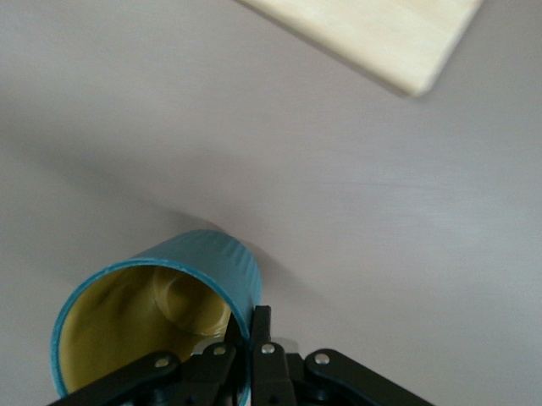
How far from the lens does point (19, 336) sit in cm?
25.0

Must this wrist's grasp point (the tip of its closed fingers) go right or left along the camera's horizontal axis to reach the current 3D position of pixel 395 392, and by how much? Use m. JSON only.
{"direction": "right", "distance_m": 0.046}

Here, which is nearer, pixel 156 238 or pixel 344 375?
pixel 344 375

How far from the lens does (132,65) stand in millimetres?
232

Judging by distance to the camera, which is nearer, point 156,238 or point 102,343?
point 102,343

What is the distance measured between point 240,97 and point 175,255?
134mm

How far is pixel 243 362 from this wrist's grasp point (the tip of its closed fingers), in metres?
0.033

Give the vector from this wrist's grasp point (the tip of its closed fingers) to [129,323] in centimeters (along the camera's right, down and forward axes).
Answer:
(-6.8, 0.6, 1.5)

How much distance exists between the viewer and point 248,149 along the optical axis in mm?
237

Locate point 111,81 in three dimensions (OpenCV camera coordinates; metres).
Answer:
(-0.116, -0.088, 0.234)

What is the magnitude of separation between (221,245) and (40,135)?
0.163m

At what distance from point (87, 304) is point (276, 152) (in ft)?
0.491

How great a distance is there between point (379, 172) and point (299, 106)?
75 mm

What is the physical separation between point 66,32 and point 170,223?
0.156m

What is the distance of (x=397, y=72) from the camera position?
0.225m

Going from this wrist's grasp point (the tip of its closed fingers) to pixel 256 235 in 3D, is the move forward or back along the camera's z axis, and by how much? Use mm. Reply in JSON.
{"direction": "forward", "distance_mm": 78}

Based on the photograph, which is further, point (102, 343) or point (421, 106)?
point (421, 106)

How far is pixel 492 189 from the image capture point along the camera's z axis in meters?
0.234

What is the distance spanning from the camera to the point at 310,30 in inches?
8.79

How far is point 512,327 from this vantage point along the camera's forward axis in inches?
9.51

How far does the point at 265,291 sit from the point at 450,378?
15.5cm

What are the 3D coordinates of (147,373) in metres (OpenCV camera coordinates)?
(-0.040, 0.054, 0.104)

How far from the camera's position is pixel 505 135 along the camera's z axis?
231 millimetres

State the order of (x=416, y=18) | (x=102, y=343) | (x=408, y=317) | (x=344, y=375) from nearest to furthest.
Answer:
1. (x=344, y=375)
2. (x=102, y=343)
3. (x=416, y=18)
4. (x=408, y=317)

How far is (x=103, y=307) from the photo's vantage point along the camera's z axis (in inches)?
6.34

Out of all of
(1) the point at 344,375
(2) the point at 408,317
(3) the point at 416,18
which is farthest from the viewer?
(2) the point at 408,317

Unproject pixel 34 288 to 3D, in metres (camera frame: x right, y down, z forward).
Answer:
(-0.181, 0.064, 0.246)
